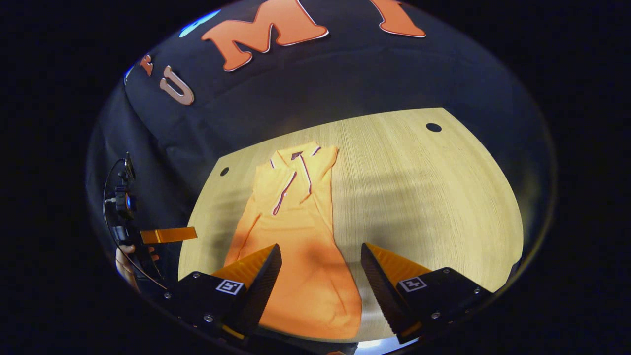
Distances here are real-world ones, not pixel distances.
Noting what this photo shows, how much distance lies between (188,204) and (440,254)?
1.147m

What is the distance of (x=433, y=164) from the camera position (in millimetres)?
308

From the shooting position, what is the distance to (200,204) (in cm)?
52.4

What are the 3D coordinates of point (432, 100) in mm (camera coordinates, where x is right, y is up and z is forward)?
(431, 341, 393)

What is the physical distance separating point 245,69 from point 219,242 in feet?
1.983

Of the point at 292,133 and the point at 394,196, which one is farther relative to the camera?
the point at 292,133

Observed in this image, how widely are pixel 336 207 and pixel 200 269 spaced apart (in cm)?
46.5

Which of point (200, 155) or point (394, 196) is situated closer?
point (394, 196)

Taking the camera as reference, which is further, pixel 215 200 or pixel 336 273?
pixel 215 200

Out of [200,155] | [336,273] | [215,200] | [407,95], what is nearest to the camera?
[336,273]

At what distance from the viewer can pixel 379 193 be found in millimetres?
316

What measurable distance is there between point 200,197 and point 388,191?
708 mm

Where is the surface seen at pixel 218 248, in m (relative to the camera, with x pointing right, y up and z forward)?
(-0.276, -0.214, 0.349)

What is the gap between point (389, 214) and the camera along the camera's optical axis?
0.916 ft

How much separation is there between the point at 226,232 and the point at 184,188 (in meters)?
0.700

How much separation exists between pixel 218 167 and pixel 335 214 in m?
0.652

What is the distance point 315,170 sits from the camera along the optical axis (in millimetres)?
413

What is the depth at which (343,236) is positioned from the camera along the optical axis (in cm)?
28.2

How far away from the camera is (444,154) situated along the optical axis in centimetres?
31.0

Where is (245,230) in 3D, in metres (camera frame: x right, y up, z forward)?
(-0.179, -0.139, 0.356)

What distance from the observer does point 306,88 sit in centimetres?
42.8

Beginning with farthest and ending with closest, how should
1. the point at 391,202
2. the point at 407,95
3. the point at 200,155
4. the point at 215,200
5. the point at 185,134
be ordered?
the point at 200,155 > the point at 185,134 > the point at 215,200 > the point at 407,95 > the point at 391,202

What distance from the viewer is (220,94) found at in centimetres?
42.0
